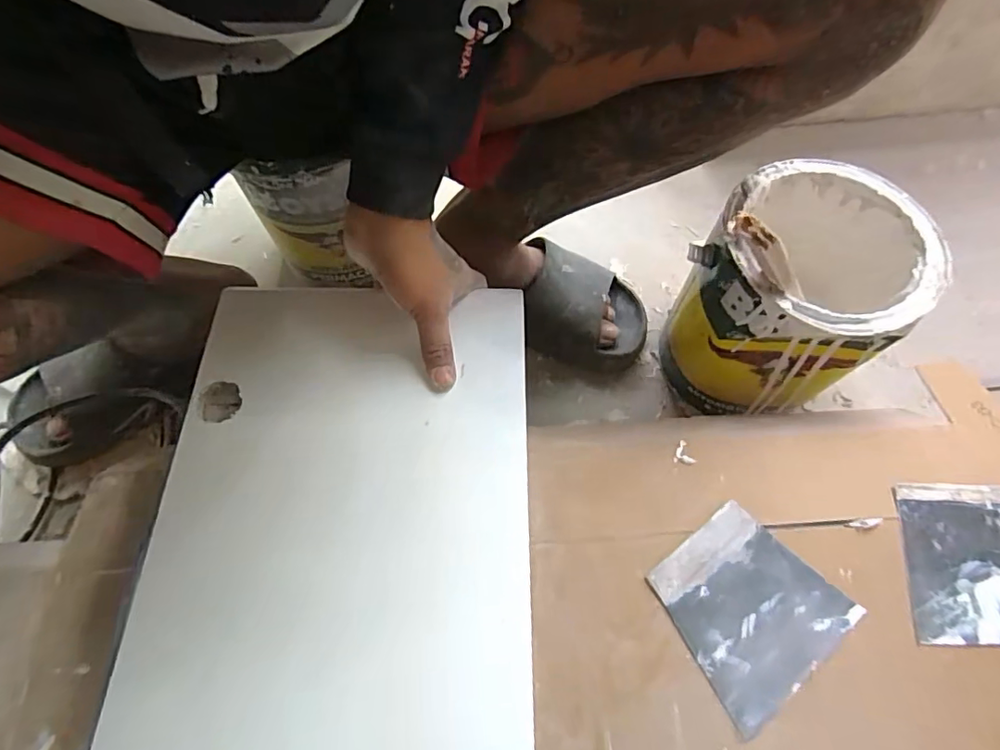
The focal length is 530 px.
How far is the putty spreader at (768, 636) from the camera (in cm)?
34.1
